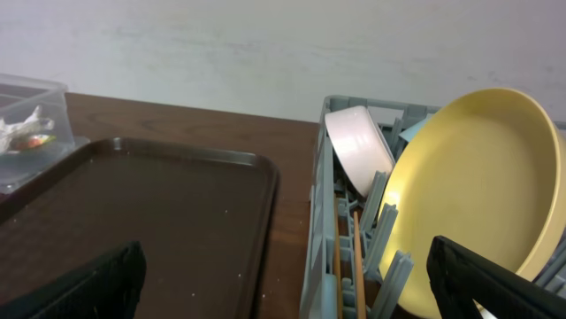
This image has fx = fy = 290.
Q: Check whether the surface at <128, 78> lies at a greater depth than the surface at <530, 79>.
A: yep
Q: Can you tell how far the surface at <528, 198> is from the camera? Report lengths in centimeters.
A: 18
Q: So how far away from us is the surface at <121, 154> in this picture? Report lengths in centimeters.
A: 44
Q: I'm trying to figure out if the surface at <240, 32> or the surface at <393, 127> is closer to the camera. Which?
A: surface at <393, 127>
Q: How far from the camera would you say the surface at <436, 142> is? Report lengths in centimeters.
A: 28
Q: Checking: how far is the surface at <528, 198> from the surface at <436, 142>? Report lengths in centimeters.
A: 11
